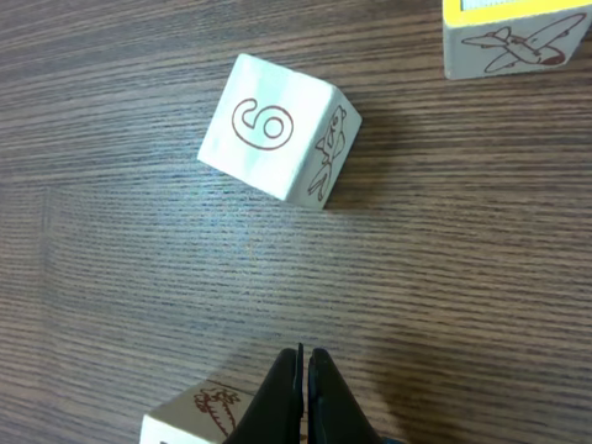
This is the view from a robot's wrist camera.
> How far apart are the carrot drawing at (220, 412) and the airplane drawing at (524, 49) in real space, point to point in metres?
~0.125 metres
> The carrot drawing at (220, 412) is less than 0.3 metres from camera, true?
yes
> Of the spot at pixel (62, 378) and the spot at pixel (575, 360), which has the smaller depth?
The spot at pixel (575, 360) is closer.
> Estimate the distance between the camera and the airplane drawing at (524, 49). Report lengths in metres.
0.092 metres.
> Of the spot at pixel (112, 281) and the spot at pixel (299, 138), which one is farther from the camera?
Looks like the spot at pixel (112, 281).
